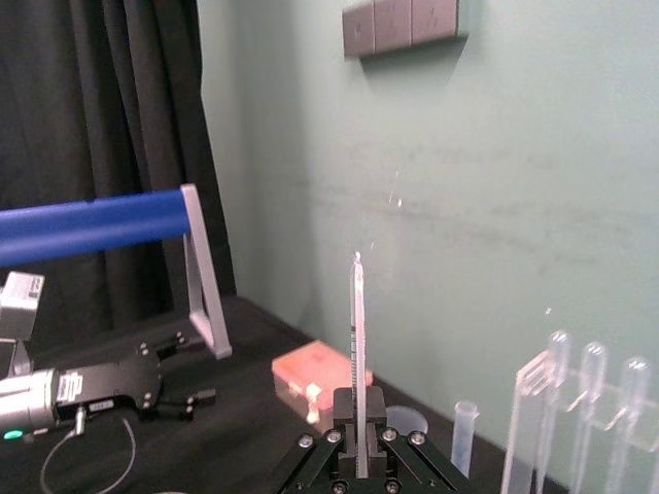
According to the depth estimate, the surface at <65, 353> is 27.7 inches from the camera.
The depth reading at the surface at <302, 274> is 48.0 inches.
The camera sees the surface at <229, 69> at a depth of 49.1 inches.
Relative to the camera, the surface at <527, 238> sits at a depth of 25.7 inches.
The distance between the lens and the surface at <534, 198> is 24.7 inches.
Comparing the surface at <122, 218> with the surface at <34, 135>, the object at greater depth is the surface at <34, 135>.
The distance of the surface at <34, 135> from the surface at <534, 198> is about 46.8 inches.
